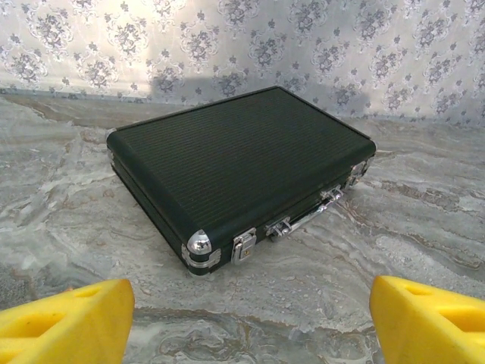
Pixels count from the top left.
(1) How far must the jaws travel forward to reach the level of the black case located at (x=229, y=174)?
1) 8.7in 2) 4.3in
Solution: 1
(2) Is the black case left or right of the robot hand?
1) right 2) left
Solution: 2
